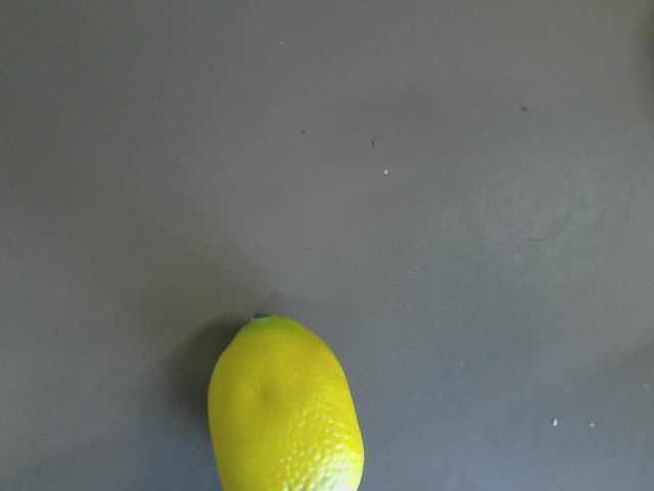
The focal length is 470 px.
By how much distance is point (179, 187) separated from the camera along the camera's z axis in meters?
0.234

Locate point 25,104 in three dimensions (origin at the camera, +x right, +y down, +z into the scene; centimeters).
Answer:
(-14.3, -6.6, 22.3)

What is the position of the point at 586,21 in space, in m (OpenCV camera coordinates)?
(0.159, -0.137, 0.291)

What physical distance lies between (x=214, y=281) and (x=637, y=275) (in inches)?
9.68

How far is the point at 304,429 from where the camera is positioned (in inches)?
7.05

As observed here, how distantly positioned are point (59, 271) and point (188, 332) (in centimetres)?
6.5

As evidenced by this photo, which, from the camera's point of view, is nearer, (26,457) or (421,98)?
(26,457)

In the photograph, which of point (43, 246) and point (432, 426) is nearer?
point (43, 246)

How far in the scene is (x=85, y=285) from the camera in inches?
8.72

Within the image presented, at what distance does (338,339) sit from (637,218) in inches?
7.76

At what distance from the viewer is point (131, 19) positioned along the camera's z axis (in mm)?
236

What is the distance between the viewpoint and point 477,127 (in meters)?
0.269

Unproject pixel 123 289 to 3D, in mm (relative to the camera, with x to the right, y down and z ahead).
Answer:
(-97, 22, 225)

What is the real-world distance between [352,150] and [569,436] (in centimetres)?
20.0

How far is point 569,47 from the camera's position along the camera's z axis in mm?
286

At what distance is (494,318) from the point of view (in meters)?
0.261

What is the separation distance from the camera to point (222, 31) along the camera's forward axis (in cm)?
24.5

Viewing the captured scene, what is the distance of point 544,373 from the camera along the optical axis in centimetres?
26.4

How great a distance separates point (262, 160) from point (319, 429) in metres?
0.133

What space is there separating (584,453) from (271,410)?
0.638 ft
